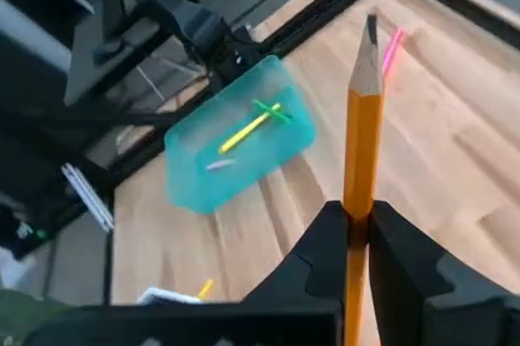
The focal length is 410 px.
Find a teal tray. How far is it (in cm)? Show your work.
Position in the image: (201, 187)
Edge pixels: (167, 189), (299, 92)
Size in the image = √((299 − 167)² + (189 − 92)²) = 164 px
Physical size ≈ 26.6 cm
Depth = focal length × physical size ÷ size in the image = 410 × 26.6 ÷ 164 = 66.5 cm
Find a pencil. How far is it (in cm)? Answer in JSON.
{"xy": [365, 94], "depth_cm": 8.3}
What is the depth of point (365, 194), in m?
0.10
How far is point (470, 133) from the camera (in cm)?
50.0
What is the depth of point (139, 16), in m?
1.21
